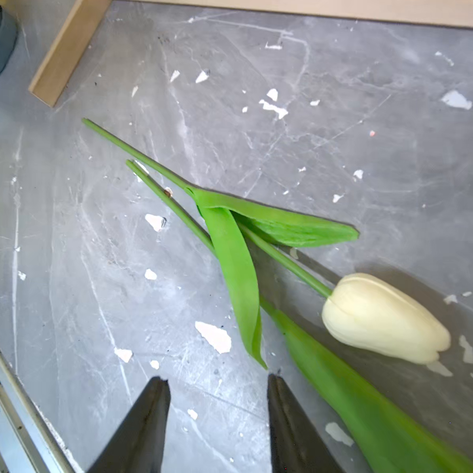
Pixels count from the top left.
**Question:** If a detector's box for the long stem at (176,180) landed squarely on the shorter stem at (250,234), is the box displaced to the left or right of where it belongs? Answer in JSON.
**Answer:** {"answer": "right"}

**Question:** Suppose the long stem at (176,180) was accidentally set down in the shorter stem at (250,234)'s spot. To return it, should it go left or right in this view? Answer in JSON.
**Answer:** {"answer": "left"}

